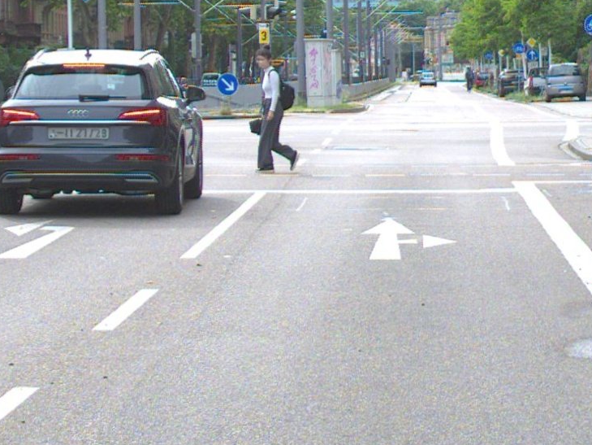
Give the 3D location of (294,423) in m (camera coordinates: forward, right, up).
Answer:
(11.80, 0.00, -0.84)

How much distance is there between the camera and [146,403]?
12.5 meters

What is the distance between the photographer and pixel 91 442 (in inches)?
444

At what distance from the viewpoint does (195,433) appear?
1149cm

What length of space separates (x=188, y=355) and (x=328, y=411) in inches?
95.5

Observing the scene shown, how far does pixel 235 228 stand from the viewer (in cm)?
2480

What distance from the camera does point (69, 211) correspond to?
27151 mm

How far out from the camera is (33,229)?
24.6 m

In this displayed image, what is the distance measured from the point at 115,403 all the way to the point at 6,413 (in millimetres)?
575

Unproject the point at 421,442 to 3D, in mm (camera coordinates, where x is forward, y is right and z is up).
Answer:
(11175, 500, -876)

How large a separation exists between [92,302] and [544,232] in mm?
7451

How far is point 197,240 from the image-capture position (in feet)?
76.9

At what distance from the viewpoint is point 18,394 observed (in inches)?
506

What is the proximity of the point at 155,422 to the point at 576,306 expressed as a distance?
19.9 feet

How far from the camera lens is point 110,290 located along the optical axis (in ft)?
60.6

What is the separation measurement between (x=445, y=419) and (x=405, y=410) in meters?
0.37

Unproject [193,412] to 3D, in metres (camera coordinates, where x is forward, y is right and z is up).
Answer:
(12.16, -0.44, -0.82)
